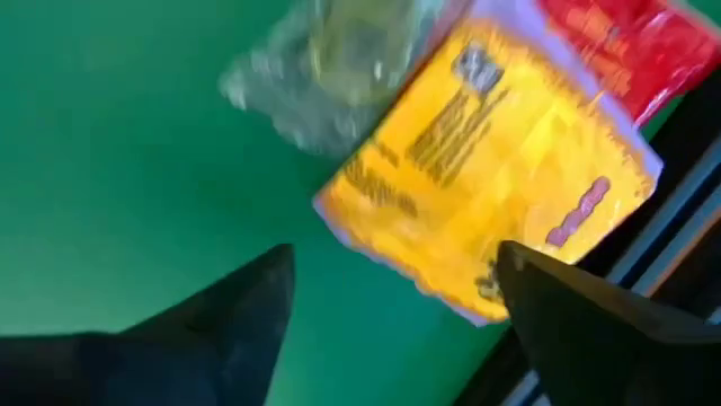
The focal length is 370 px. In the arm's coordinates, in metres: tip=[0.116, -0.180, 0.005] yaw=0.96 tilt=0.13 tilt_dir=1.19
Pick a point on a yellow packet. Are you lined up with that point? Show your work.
Yellow packet: pixel (484, 179)
Going straight down, the gripper lands at: (393, 261)
Error right in the picture ~ 0.023 m
Error up in the picture ~ 0.027 m
Picture right, in the arm's axes = (cos(yaw), sin(yaw)) = (cos(0.96), sin(0.96)) = (0.574, 0.819)
Picture up, in the arm's axes = (-sin(yaw), cos(yaw)) = (-0.819, 0.574)
Move = error right * picture right + error up * picture up = 0.023 * (0.574, 0.819) + 0.027 * (-0.819, 0.574) = (-0.009, 0.034) m
Target = tip + move = (0.116, -0.180) + (-0.009, 0.034) = (0.107, -0.146) m
Length of the move = sqrt((-0.009)**2 + 0.034**2) = 0.035 m
Lined up (within 0.02 m)? 0.035 >= 0.02, so no
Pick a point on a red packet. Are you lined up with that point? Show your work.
Red packet: pixel (631, 45)
Going straight down, the gripper lands at: (393, 261)
Error right in the picture ~ 0.063 m
Error up in the picture ~ 0.062 m
Picture right, in the arm's axes = (cos(yaw), sin(yaw)) = (cos(0.96), sin(0.96)) = (0.574, 0.819)
Picture up, in the arm's axes = (-sin(yaw), cos(yaw)) = (-0.819, 0.574)
Move = error right * picture right + error up * picture up = 0.063 * (0.574, 0.819) + 0.062 * (-0.819, 0.574) = (-0.015, 0.087) m
Target = tip + move = (0.116, -0.180) + (-0.015, 0.087) = (0.101, -0.093) m
Length of the move = sqrt((-0.015)**2 + 0.087**2) = 0.088 m
Lined up (within 0.02 m)? 0.088 >= 0.02, so no
